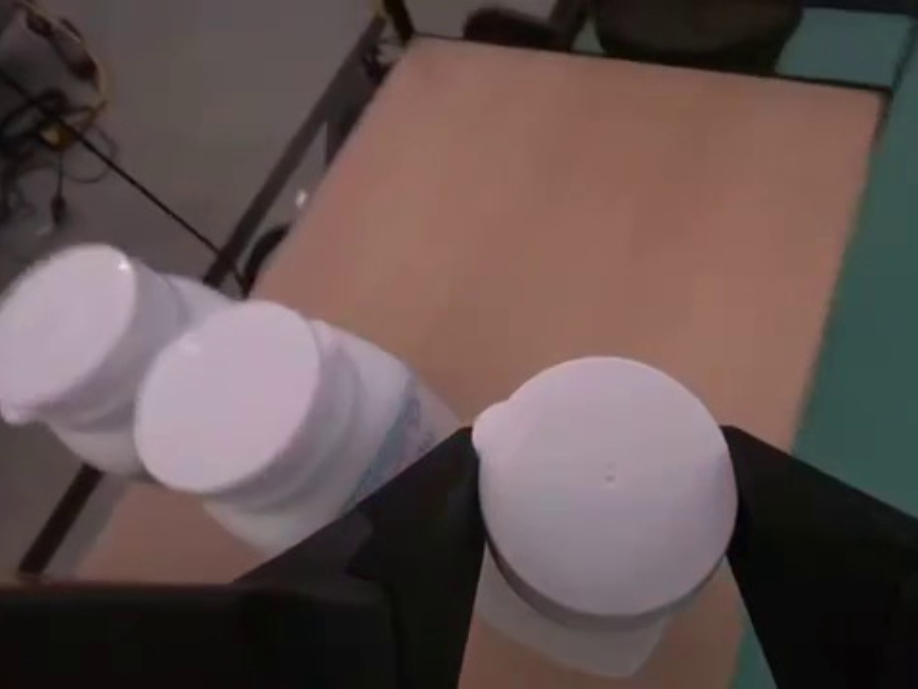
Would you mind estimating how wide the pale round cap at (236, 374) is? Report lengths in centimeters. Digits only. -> 3.8
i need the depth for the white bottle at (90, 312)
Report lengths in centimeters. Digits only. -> 13.0
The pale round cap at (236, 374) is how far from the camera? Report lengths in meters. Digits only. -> 0.117
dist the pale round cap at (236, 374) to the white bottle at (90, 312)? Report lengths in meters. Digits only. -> 0.042
